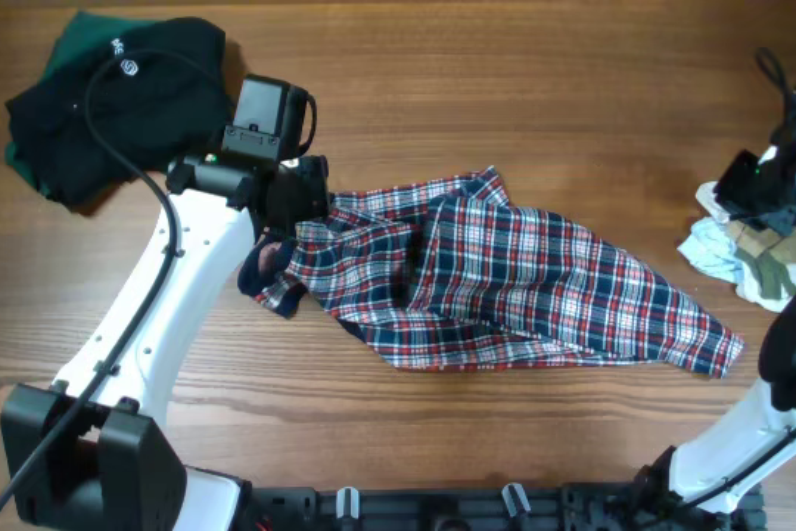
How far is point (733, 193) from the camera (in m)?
0.814
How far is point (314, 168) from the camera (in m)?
0.710
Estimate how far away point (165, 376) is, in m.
0.449
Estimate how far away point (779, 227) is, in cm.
80.3
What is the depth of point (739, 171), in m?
0.818
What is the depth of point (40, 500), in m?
0.431
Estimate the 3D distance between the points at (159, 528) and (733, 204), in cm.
71.0
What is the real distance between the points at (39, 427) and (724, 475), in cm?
56.2
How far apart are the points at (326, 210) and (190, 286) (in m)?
0.260
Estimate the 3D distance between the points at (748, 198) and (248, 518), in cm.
67.0
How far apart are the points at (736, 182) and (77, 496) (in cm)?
76.1
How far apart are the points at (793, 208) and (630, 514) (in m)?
0.410
